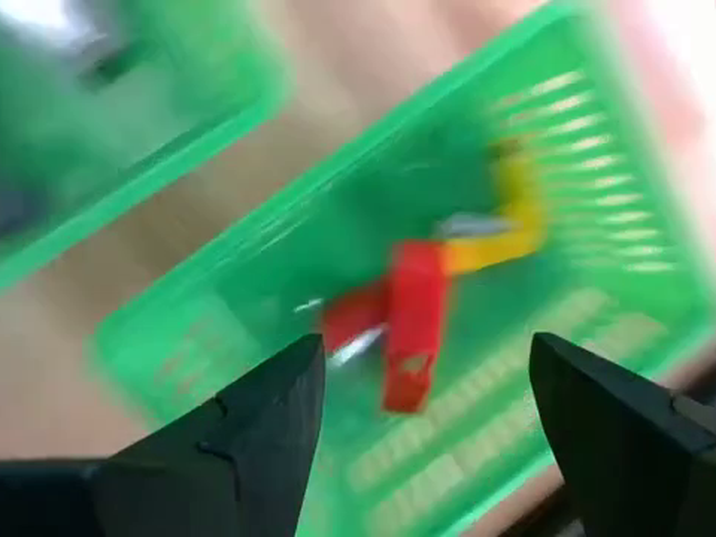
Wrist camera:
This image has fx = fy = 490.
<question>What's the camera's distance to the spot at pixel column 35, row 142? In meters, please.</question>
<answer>About 0.16 meters</answer>
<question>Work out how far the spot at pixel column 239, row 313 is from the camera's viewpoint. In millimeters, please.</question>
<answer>About 179 millimeters</answer>
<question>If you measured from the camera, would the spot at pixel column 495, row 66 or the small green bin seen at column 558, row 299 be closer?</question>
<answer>The spot at pixel column 495, row 66</answer>
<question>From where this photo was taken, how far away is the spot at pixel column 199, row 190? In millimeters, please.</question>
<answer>About 172 millimeters</answer>
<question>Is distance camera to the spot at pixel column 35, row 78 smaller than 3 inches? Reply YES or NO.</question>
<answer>NO</answer>
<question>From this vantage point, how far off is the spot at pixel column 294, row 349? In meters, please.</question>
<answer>About 0.10 meters</answer>
